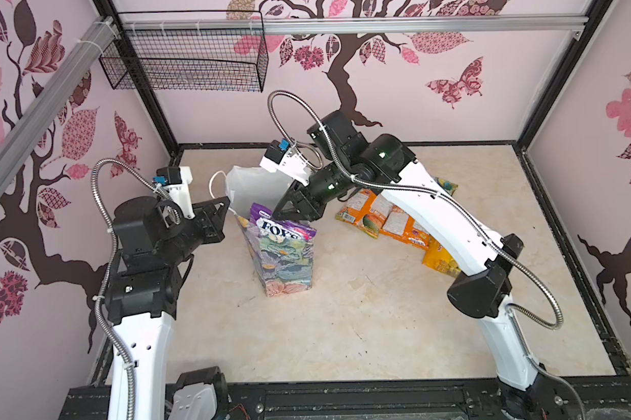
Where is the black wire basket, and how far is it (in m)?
(236, 60), 0.816 m
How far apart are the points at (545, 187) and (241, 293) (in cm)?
98.2
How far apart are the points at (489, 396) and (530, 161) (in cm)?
79.0
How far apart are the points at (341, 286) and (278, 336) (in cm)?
19.1
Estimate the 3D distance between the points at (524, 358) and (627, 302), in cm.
43.8
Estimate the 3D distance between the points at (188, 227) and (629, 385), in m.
0.964
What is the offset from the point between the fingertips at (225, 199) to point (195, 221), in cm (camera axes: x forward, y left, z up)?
-10.1, 2.1, -3.2
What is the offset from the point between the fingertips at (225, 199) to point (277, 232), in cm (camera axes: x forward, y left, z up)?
-0.5, -10.0, -6.3
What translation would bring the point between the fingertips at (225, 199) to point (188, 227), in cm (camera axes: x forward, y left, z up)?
-11.6, 2.6, -3.9
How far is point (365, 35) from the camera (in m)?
0.993
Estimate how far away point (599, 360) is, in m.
0.823
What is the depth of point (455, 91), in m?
1.150
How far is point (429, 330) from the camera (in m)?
0.852
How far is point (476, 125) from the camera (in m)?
1.239
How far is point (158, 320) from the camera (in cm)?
46.3
